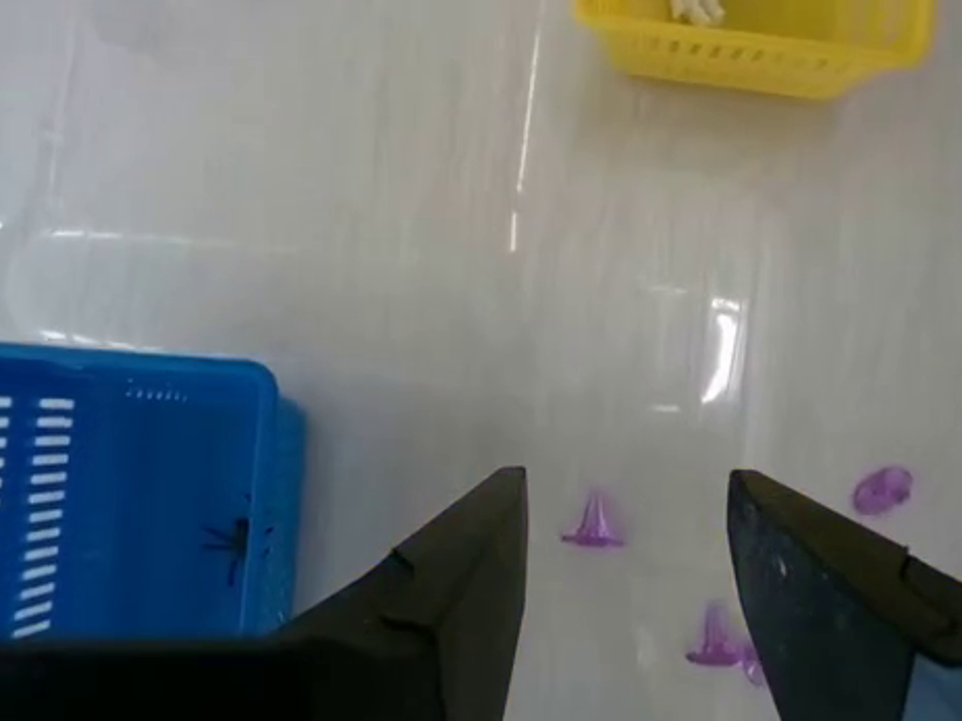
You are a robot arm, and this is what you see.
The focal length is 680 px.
Prompt: Does the blue basket at pixel (96, 489) sit on the left-hand side of the gripper in this picture? Write 1 for yes and 0 for no.
Response: 1

Prompt: lateral delta fingertips to the yellow basket at pixel (761, 38)
[millimeters] No need to be exact. Reply in plain English.
Response: Roughly 50mm to the right for the yellow basket at pixel (761, 38).

Prompt: How far forward, along the gripper's axis, is the blue basket at pixel (96, 489) from the tips of the jaws (millimeters)? No need to be exact. Answer in a sentence.
Response: I'd say 133mm.

Prompt: How far must you still advance to be level with the yellow basket at pixel (761, 38) (millimeters)? No need to be exact. Tell me briefly.
Response: About 139mm, forward only.

